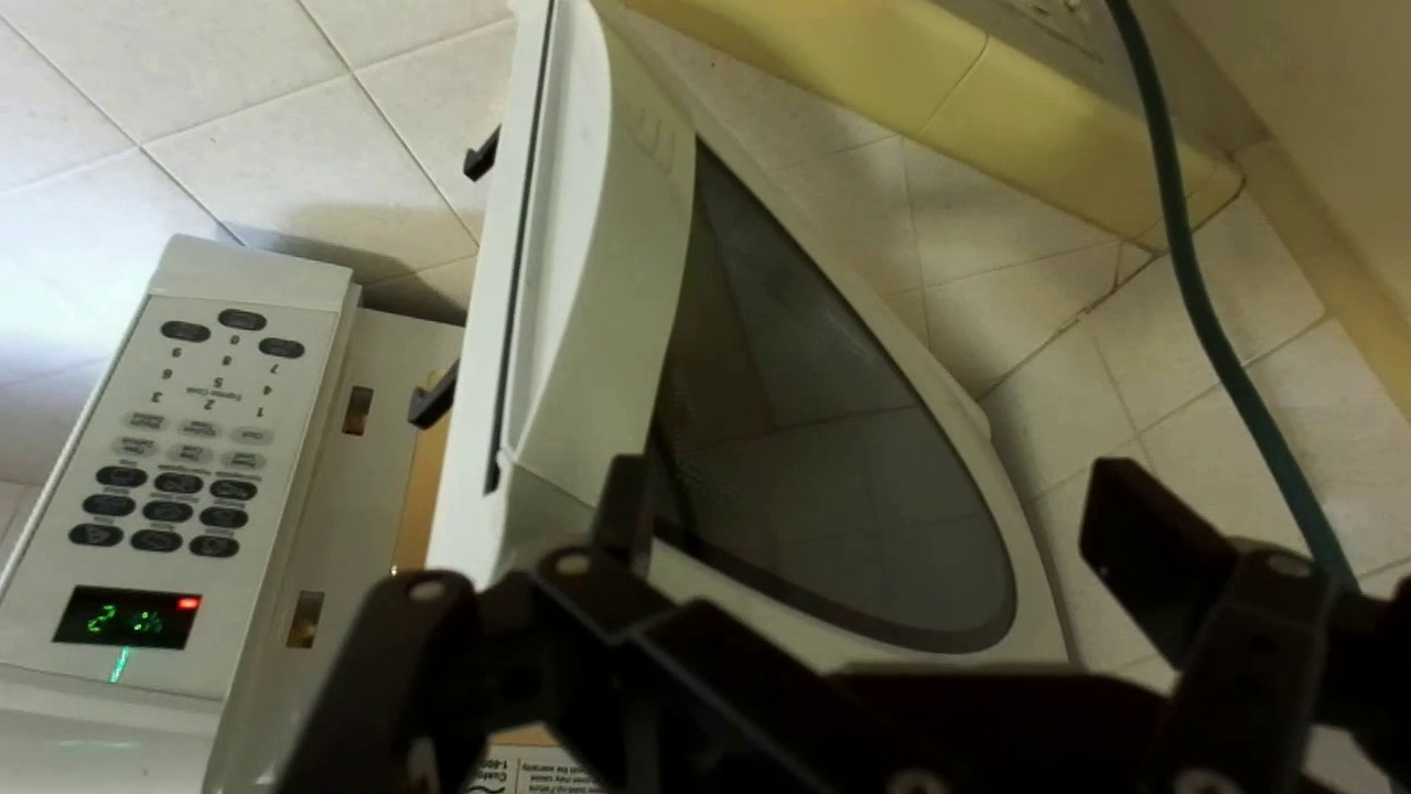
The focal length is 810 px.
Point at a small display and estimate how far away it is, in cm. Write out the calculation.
Location: (127, 621)
Endpoints: (124, 647), (128, 589)
Apparent size = √((128 - 124)² + (647 - 589)²) = 58 px
Real size ≈ 2.0 cm
Depth = focal length × real size / apparent size = 810 × 2.0 / 58 = 27.9 cm
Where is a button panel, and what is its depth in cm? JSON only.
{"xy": [182, 480], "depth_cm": 30.8}
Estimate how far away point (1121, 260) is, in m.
0.45
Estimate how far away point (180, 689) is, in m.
0.27
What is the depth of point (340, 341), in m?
0.37
